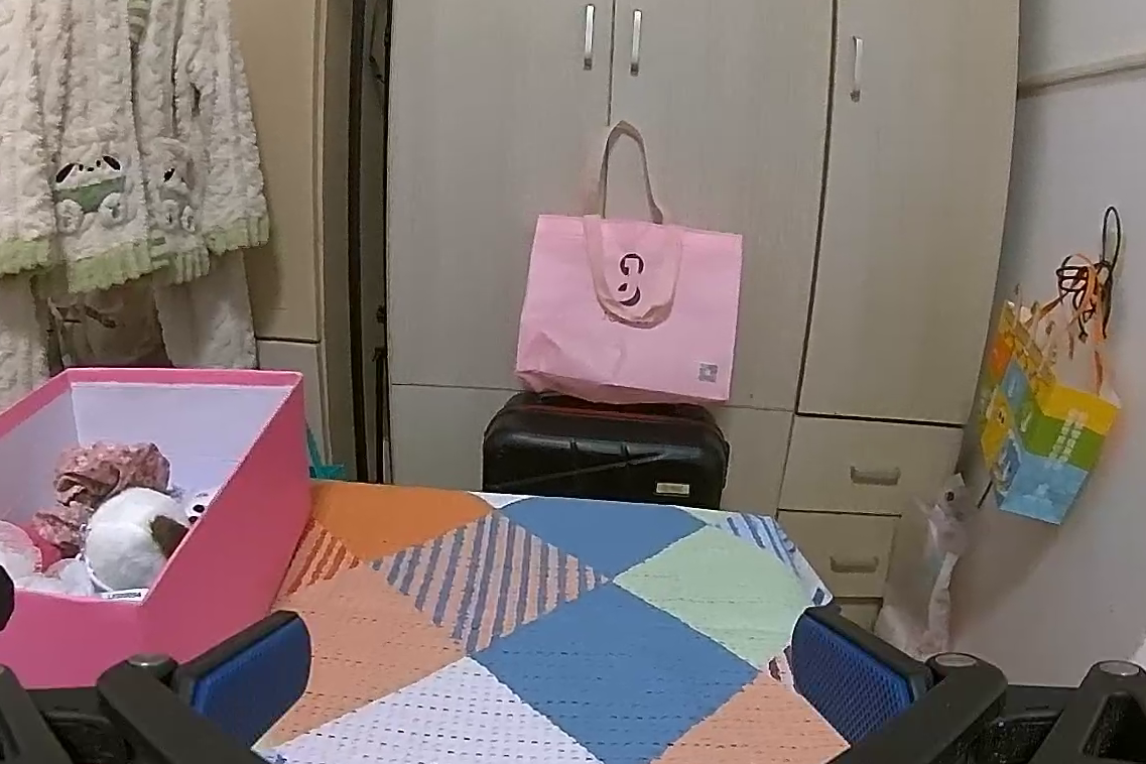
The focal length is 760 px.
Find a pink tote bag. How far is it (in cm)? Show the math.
Pixel: (629, 314)
Edges: (531, 253), (740, 274)
Apparent size = sqrt((740 - 531)^2 + (274 - 253)^2) = 210 px
Physical size: about 31.0 cm
Distance from the camera = focal length * physical size / apparent size = 760 * 31.0 / 210 = 112.2 cm
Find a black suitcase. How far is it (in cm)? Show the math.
Pixel: (607, 456)
Edges: (483, 440), (728, 457)
Apparent size = sqrt((728 - 483)^2 + (457 - 440)^2) = 246 px
Physical size: about 35.4 cm
Distance from the camera = focal length * physical size / apparent size = 760 * 35.4 / 246 = 109.4 cm
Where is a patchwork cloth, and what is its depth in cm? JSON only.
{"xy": [561, 657], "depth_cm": 41.4}
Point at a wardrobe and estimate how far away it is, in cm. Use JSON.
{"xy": [713, 52], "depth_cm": 102.8}
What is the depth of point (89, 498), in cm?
42.2
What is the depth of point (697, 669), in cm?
40.8
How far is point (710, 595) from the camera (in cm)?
47.9
